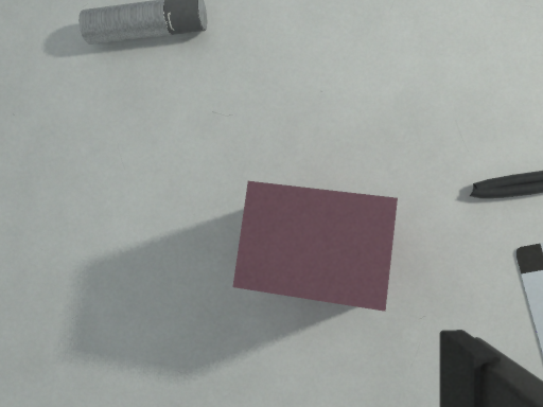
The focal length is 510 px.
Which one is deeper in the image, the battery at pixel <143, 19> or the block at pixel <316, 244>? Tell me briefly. My answer is the battery.
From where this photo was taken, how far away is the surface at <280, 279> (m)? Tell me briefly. It's about 0.189 meters away.
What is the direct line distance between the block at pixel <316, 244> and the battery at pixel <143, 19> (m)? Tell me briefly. Estimated: 0.152 meters.
